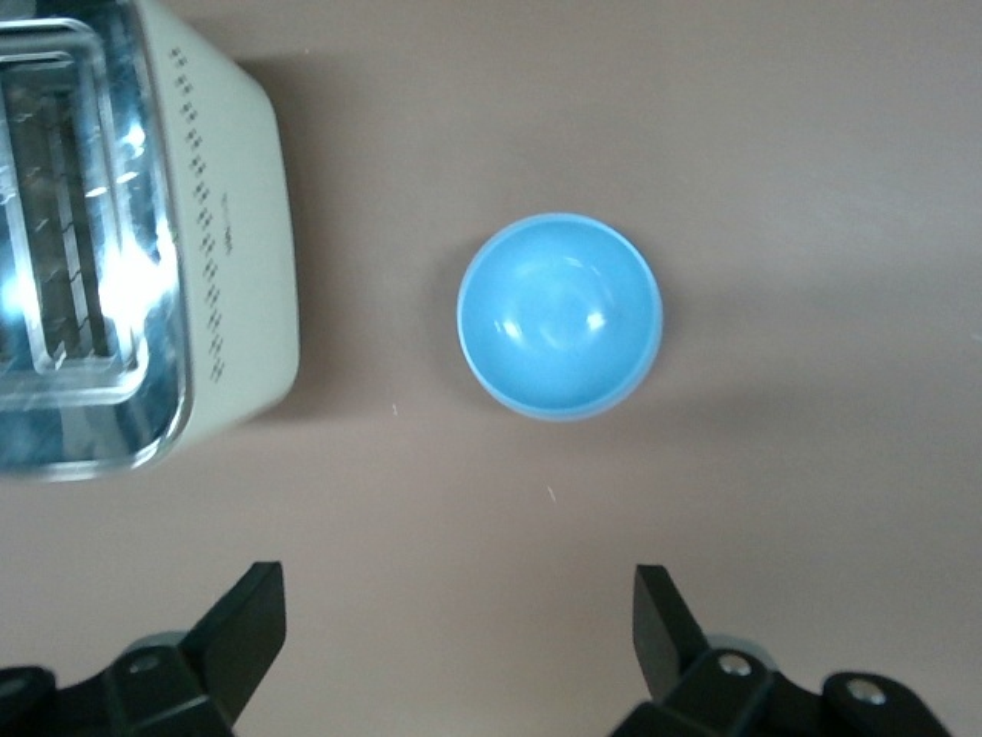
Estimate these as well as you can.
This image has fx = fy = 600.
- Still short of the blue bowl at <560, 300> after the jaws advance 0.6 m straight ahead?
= nope
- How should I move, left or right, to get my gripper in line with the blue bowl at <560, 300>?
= right
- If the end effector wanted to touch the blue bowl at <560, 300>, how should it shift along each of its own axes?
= 0.056 m right, 0.092 m up, 0.272 m forward
